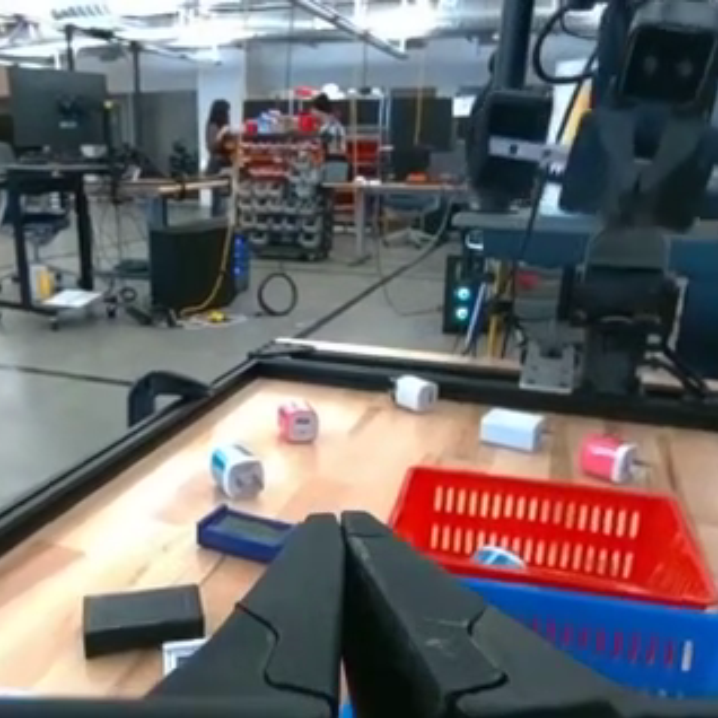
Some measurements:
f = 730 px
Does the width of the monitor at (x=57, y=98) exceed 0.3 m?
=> Yes
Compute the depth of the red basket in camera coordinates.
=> 0.4 m
